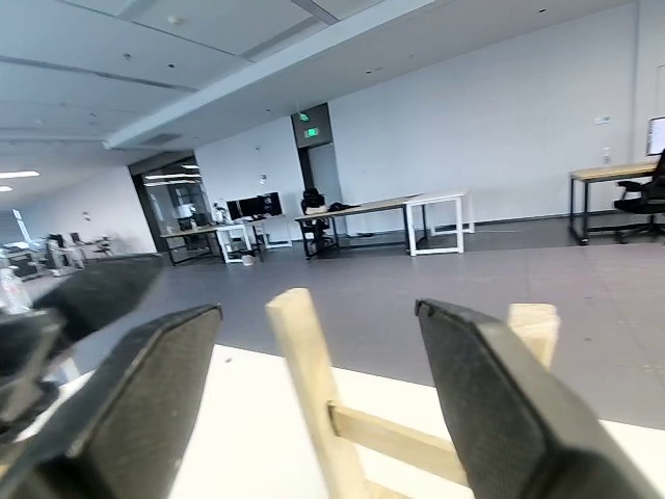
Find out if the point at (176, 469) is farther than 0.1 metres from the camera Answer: No
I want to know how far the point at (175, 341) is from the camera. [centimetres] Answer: It's 7 centimetres away.
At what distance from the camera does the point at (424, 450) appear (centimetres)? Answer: The camera is 18 centimetres from the point at (424, 450).
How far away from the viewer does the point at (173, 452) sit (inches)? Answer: It's about 3 inches away.
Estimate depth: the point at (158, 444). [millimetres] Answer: Approximately 66 millimetres.
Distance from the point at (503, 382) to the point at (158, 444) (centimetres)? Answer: I get 7 centimetres.
